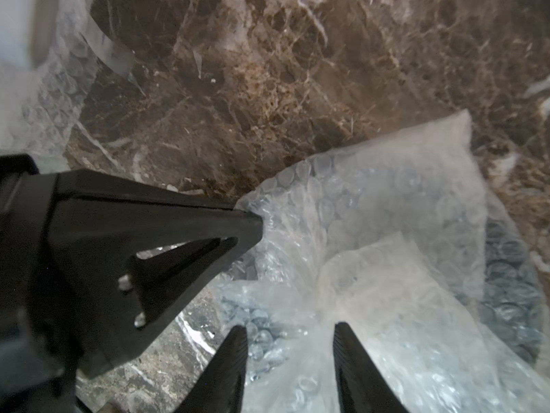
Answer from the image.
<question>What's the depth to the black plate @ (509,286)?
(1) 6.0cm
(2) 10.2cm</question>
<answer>2</answer>
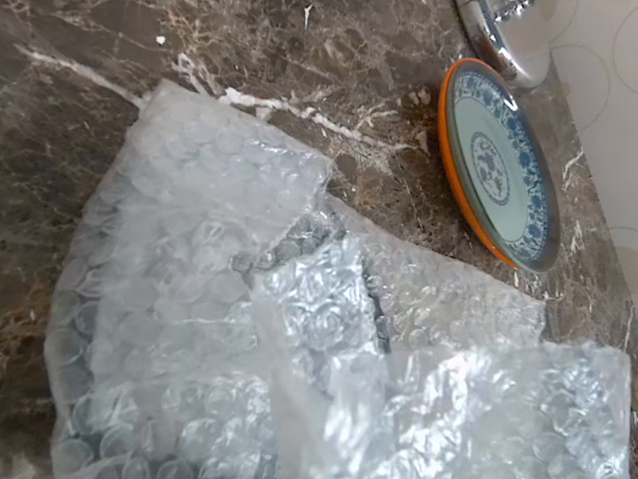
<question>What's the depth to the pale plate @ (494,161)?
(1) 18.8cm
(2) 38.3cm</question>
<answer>2</answer>
